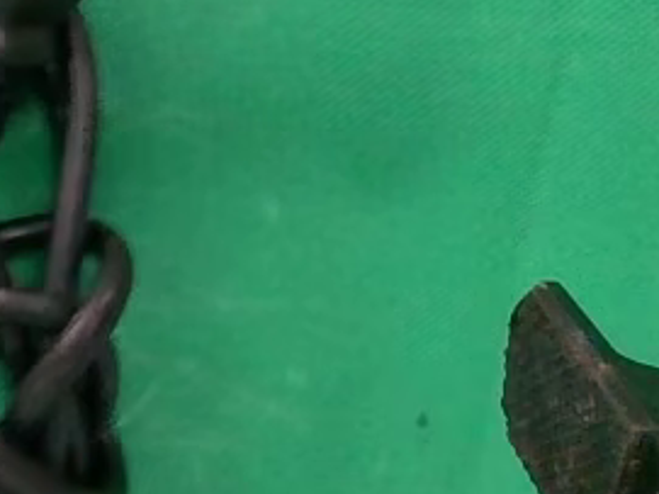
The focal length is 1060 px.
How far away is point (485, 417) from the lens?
24.0 cm

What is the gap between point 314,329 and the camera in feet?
0.738

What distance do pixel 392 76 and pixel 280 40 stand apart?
0.95 inches

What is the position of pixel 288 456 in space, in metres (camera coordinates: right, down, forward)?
(-0.010, 0.045, 0.228)

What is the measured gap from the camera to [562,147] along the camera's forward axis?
23.4 centimetres

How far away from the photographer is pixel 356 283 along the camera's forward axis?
226mm

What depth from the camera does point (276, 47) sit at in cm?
21.3

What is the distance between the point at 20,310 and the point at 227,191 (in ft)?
0.177

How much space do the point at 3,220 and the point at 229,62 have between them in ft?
0.181

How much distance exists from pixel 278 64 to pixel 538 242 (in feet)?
0.221

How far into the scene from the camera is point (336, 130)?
0.219 metres

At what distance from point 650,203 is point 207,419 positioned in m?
0.104

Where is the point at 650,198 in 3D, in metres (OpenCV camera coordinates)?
(0.065, -0.010, 0.241)

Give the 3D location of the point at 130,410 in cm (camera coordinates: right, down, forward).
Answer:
(-4.2, 3.4, 21.6)

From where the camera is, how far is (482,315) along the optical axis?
235 mm

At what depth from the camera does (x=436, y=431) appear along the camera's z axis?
0.237 meters

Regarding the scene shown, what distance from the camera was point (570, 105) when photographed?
0.763 feet

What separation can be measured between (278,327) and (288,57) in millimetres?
55
